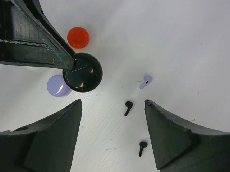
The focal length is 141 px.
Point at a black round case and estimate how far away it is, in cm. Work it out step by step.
Position in the image: (82, 72)
Edge pixels: (72, 89), (95, 57)
Size in the image = √((95 − 72)² + (89 − 57)²) = 39 px
Physical size ≈ 4.6 cm
Depth = focal length × physical size ÷ size in the image = 141 × 4.6 ÷ 39 = 16.6 cm
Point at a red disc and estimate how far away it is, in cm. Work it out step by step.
Position in the image: (78, 37)
Edge pixels: (67, 37), (89, 37)
Size in the image = 89 − 67 = 22 px
Physical size ≈ 4.9 cm
Depth = focal length × physical size ÷ size in the image = 141 × 4.9 ÷ 22 = 31.4 cm
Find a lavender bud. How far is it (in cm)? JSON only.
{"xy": [145, 81], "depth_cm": 29.2}
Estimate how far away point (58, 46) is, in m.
0.15
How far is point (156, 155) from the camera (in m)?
0.11
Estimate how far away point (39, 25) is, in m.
0.14
